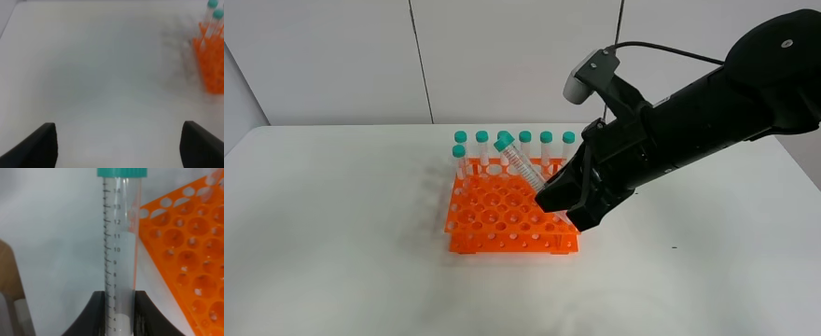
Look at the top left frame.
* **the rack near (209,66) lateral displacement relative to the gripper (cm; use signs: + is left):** -20.7
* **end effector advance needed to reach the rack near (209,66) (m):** 0.256
